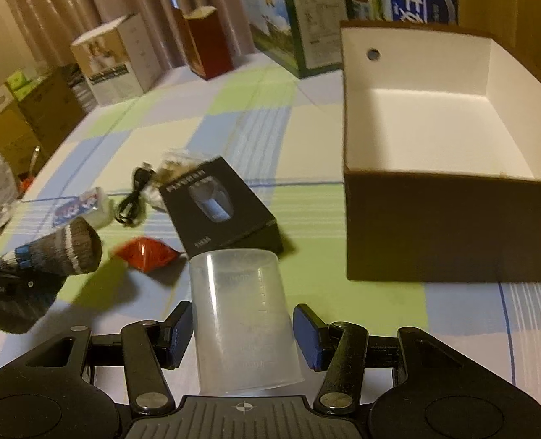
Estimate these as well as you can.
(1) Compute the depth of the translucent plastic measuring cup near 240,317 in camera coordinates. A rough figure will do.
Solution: Approx. 121 mm.
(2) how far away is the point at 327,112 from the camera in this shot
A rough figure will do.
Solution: Approx. 435 mm.
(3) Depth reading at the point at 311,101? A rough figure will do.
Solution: Approx. 465 mm.
